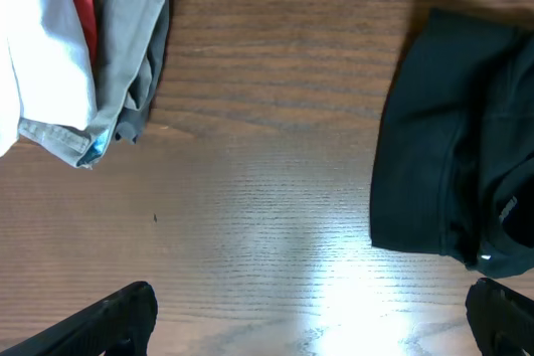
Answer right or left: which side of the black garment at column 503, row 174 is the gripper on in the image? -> Left.
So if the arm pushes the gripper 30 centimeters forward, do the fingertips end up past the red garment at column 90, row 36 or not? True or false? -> True.
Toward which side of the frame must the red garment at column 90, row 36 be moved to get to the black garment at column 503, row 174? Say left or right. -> Right.
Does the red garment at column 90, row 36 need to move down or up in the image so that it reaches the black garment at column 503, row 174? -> Down.
